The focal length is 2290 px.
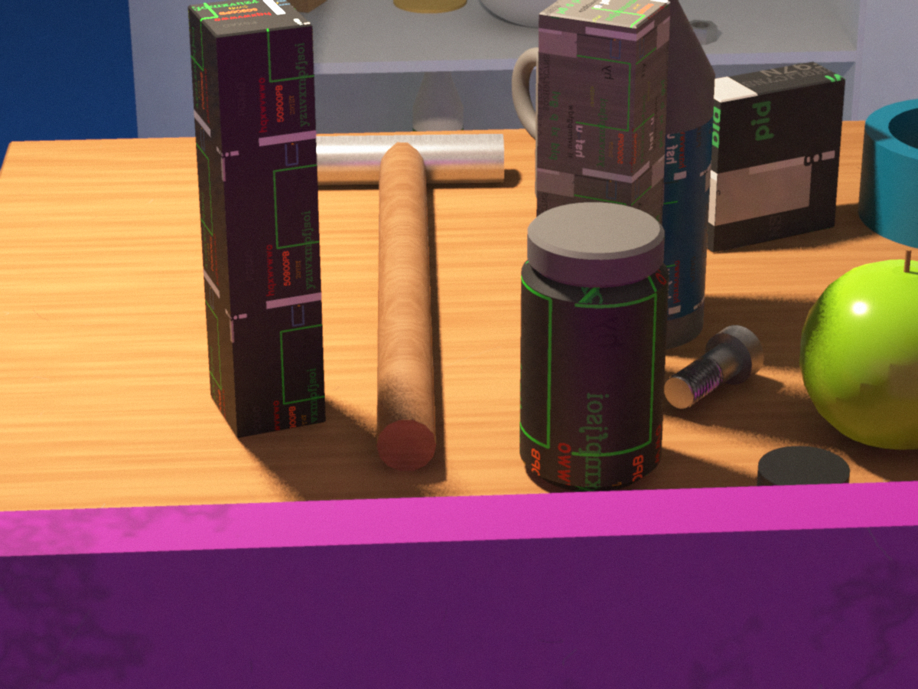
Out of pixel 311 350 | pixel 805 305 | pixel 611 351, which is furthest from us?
pixel 805 305

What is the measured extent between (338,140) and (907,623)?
0.745 meters

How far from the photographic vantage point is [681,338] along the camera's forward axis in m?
1.071

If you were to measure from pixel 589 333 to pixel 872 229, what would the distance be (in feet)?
1.081

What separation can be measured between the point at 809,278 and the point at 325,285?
0.241 m

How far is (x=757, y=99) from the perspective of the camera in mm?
1140

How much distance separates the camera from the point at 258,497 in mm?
947

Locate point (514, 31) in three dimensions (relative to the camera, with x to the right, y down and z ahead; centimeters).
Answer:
(6.1, -34.6, 253.6)

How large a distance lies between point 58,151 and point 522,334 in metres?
0.451

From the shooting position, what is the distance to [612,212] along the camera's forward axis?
3.072 feet

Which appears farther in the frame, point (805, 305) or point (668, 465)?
point (805, 305)

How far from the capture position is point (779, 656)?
0.537 m

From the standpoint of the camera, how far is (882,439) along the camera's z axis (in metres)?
0.957

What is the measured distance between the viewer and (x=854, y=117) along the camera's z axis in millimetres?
2509

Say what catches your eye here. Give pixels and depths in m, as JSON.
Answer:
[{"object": "box", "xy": [258, 212], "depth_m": 0.951}]

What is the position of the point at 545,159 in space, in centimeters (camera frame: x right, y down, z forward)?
(3.7, -7.9, 98.4)

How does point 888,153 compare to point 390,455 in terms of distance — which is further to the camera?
point 888,153

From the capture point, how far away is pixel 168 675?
0.529m
